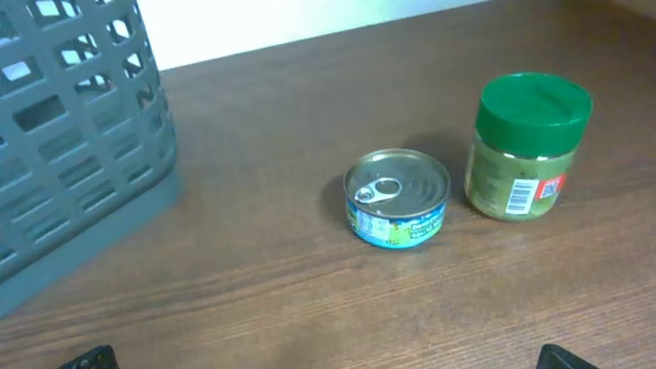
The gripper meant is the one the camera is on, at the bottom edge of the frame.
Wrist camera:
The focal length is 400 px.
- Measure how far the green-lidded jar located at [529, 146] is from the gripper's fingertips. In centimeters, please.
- 21.1 centimeters from the fingertips.
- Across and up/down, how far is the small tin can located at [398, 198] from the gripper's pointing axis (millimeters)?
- It's 46 millimeters right and 31 millimeters down in the gripper's frame.
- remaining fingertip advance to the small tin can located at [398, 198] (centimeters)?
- 18.8 centimeters ahead.
